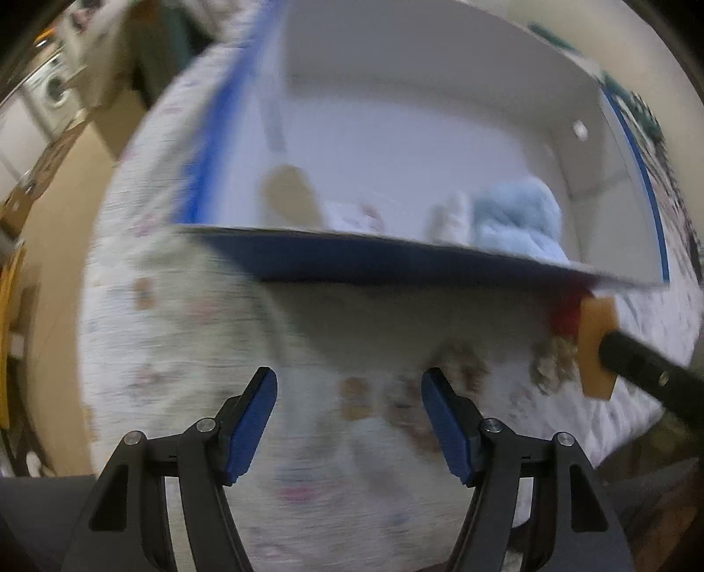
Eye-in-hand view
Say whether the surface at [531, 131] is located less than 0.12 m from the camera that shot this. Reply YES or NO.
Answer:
NO.
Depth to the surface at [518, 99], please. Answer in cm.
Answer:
Approx. 19.9 cm.
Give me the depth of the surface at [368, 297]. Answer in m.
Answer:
Approx. 0.184 m.
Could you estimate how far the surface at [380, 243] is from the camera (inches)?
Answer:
Approx. 3.2 in.
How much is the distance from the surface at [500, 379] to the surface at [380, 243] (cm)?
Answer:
Approx. 15.8 cm.
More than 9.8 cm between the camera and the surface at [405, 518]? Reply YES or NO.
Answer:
YES.
